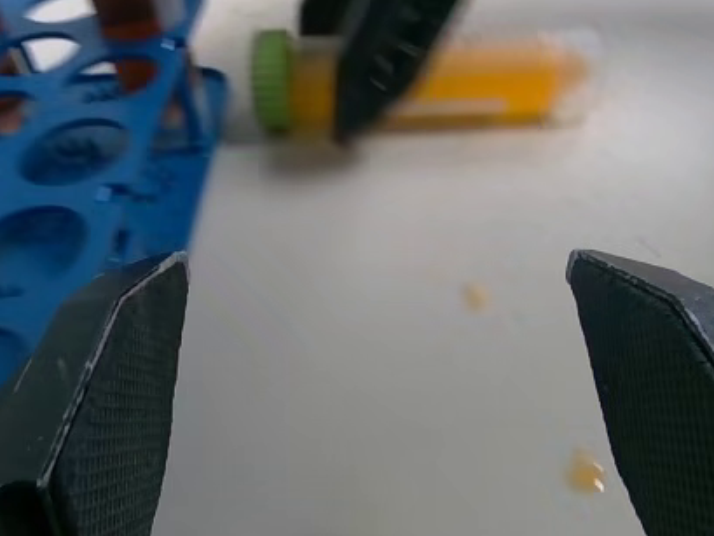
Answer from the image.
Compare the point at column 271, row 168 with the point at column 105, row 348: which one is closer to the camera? point at column 105, row 348
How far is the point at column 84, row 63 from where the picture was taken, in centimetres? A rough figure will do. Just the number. 20
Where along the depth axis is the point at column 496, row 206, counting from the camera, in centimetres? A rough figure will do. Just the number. 21
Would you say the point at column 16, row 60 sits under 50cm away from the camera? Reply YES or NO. YES
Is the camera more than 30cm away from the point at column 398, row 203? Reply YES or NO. NO
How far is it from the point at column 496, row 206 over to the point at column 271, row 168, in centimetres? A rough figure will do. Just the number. 7
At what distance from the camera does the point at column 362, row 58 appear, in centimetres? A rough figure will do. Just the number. 20
